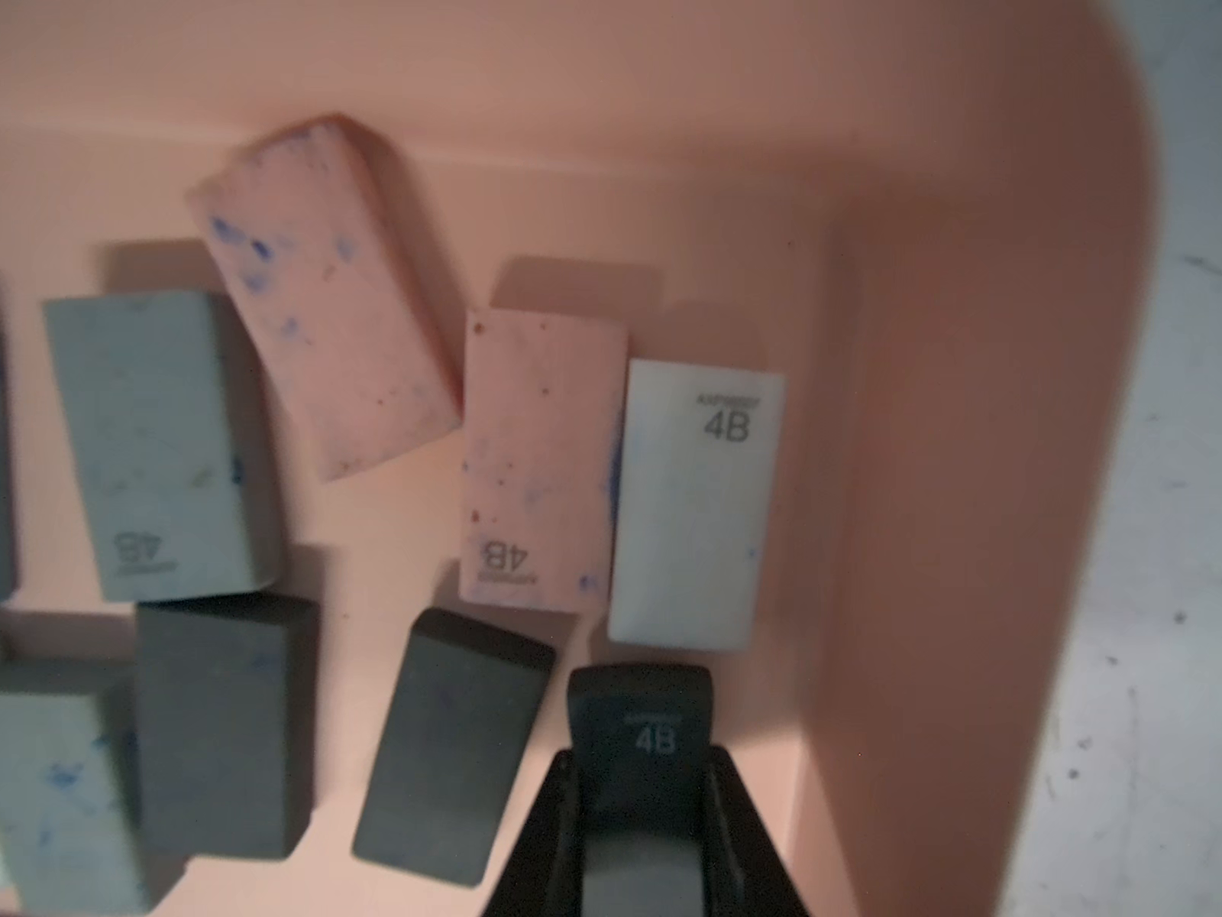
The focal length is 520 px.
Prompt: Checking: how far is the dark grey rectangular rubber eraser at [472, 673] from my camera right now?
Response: 3.4 inches

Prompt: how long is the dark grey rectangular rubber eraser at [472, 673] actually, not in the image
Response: 1.7 inches

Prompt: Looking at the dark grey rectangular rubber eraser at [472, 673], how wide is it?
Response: 0.9 inches

